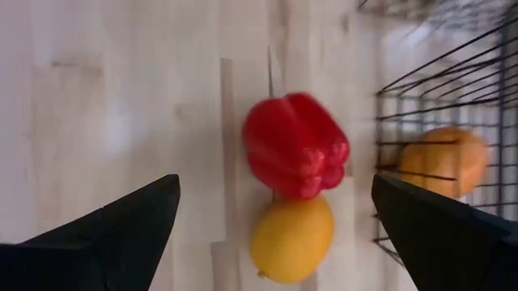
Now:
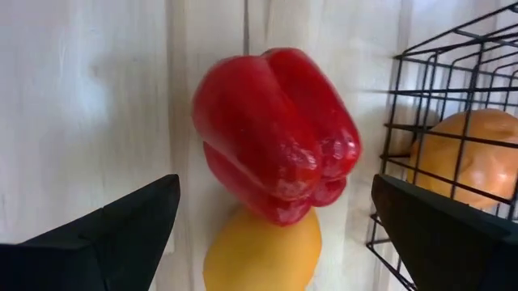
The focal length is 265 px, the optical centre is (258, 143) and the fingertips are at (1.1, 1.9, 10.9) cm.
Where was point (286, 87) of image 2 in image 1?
[300, 114]
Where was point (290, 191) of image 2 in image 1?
[308, 171]
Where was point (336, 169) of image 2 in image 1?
[336, 159]
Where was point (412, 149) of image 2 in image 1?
[398, 160]
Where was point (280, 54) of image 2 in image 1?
[294, 95]
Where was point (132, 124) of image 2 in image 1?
[199, 147]
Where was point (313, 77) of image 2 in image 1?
[316, 107]
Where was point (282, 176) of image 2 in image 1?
[303, 163]
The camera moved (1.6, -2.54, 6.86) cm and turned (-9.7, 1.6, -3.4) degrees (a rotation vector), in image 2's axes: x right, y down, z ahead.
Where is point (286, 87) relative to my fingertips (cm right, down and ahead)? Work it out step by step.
Match in image 1: (300, 114)
Lens distortion: small
With the camera's turn undone = (300, 114) rotated by (9.7, -1.6, 3.4) degrees = (297, 70)
Parallax in y = 70 − 87 = -17 px
Pixels from centre = 70 − 143 = -73 px
Depth = (focal length × move down − pixels from centre × move ahead) / parallax = (265 × (-2.54) − (-73) × 6.86) / (-17) = (-673.1 − (-500.78)) / (-17) = -172.32 / (-17) = 10.1 cm
Right of the camera = (x − centre x) × depth / focal length = (286 − 258) × 10.1 / 265 = 1.1 cm
Down from the camera = (y − centre y) × depth / focal length = (87 − 143) × 10.1 / 265 = -2.1 cm
From the fingertips = (right, down, depth) − fingertips = (1.1, -2.1, 10.1) − (1.1, 1.9, 10.9) = (0.0, -4.0, -0.8) cm
If I closed now, would that point be between the fingertips? no
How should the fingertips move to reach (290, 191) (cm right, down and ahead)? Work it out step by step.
Match in image 1: (308, 171)
Lens distortion: small
With the camera's turn undone = (308, 171) rotated by (9.7, -1.6, 3.4) degrees = (300, 129)
Parallax in y = 129 − 191 = -62 px
Pixels from centre = 129 − 143 = -14 px
Depth = (focal length × move down − pixels from centre × move ahead) / parallax = (265 × (-2.54) − (-14) × 6.86) / (-62) = (-673.1 − (-96.04)) / (-62) = -577.06 / (-62) = 9.3 cm
Right of the camera = (x − centre x) × depth / focal length = (290 − 258) × 9.3 / 265 = 1.1 cm
Down from the camera = (y − centre y) × depth / focal length = (191 − 143) × 9.3 / 265 = 1.7 cm
From the fingertips = (right, down, depth) − fingertips = (1.1, 1.7, 9.3) − (1.1, 1.9, 10.9) = (0.0, -0.2, -1.6) cm
If I closed now, would that point be between the fingertips? yes
